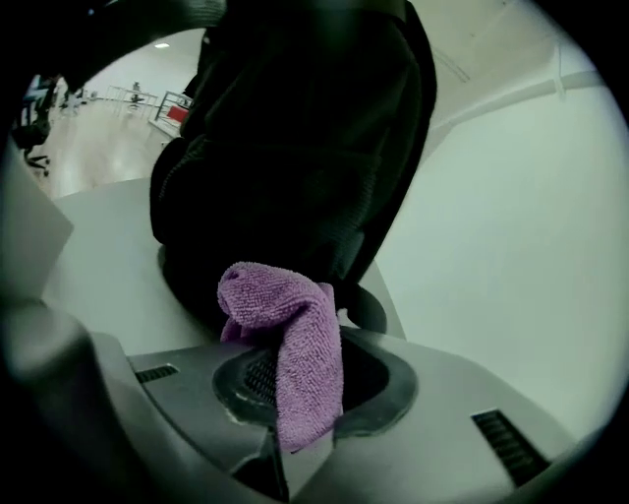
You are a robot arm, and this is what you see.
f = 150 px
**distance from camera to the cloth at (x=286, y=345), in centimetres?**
I'd say 6.9 centimetres.

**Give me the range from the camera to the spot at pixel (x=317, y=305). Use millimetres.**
Depth: 74 millimetres.

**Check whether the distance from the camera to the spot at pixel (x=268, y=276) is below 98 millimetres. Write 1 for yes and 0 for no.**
1

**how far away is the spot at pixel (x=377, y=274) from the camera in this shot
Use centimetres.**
It's 62.8 centimetres away.

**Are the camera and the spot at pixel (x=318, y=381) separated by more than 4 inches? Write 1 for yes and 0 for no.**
0

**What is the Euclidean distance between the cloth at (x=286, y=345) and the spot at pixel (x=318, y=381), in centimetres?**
Around 2.5 centimetres.

